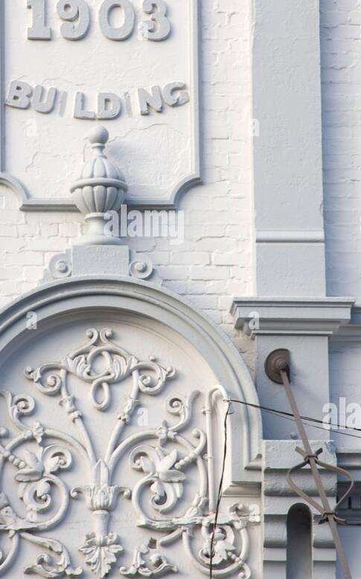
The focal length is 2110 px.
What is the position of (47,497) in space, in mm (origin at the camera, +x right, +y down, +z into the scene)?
(-816, 1273, 12898)

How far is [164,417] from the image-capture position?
43.1 feet

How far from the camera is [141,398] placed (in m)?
13.2

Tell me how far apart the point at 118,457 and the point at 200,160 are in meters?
2.01

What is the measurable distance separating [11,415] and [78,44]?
251cm

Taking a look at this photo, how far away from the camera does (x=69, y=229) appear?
13.5m

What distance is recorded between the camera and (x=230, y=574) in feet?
42.1

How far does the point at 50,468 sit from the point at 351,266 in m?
2.36

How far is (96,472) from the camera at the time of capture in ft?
42.5

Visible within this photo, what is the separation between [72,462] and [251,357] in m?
1.31

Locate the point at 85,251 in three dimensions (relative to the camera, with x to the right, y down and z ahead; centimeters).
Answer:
(-60, -24, 1327)

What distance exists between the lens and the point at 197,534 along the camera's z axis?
12.9 metres

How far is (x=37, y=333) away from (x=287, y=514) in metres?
1.92

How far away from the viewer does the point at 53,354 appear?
1323 centimetres

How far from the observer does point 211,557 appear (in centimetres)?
1280

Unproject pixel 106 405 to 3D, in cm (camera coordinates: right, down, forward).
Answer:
(-46, 72, 1311)

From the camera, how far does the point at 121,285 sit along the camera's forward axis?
13200 millimetres

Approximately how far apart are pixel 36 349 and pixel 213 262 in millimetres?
1268
